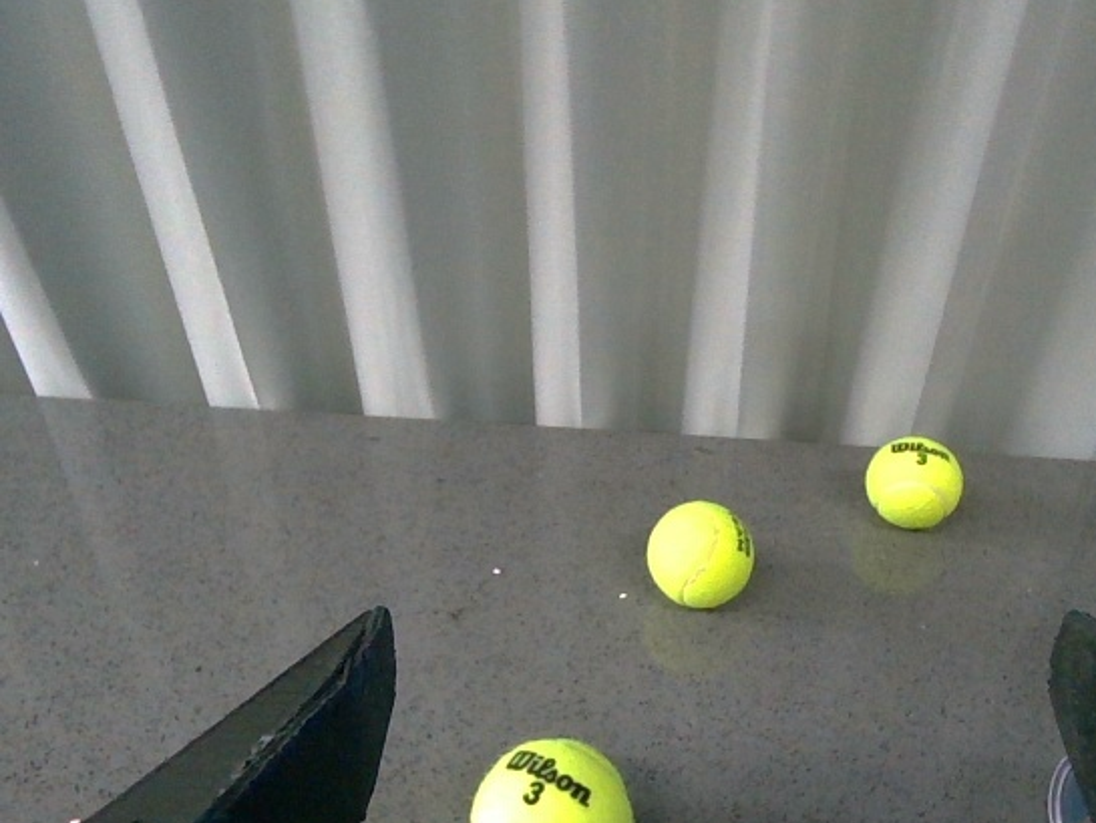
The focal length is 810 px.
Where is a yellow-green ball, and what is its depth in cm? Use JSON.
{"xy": [914, 471], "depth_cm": 57.4}
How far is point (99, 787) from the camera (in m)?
0.377
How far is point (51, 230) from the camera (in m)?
0.645
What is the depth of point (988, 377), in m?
0.688
